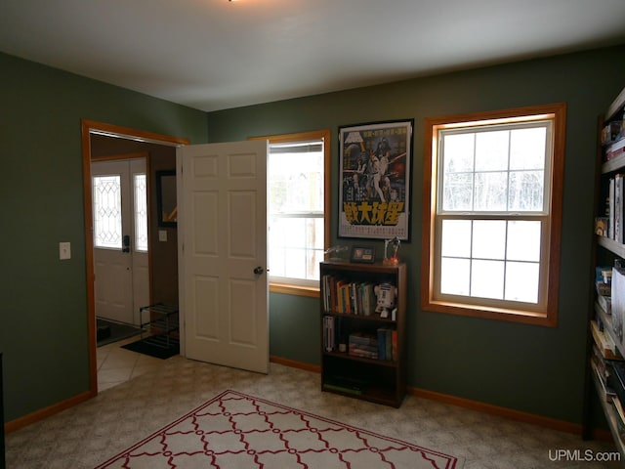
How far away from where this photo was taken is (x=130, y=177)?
459 centimetres

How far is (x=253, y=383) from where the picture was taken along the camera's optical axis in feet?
10.6

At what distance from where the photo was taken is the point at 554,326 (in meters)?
2.56

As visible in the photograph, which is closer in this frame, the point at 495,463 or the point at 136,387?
the point at 495,463

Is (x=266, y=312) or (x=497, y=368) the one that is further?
(x=266, y=312)

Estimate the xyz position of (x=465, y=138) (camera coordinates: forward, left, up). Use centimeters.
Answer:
(288, -114, 72)

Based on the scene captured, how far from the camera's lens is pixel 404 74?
112 inches

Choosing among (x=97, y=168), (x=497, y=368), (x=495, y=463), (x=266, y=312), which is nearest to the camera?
(x=495, y=463)

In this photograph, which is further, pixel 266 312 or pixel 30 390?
pixel 266 312

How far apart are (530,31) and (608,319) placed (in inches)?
62.8

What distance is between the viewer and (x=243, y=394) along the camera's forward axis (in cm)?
304

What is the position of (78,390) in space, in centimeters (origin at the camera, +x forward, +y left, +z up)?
(289, 175, -117)

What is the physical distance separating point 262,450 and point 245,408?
1.72 ft

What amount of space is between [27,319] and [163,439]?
48.0 inches

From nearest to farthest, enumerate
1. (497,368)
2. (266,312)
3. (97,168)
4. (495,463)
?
(495,463) → (497,368) → (266,312) → (97,168)

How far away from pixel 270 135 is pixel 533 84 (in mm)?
2137

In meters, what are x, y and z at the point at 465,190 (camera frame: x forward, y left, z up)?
(2.90, -1.15, 0.33)

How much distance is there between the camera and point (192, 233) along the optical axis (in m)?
3.66

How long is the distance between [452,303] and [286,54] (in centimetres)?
214

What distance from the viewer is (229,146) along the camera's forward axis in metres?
3.44

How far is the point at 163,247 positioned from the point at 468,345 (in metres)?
3.29

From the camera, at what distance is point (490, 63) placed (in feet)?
8.61

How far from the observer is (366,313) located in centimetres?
295
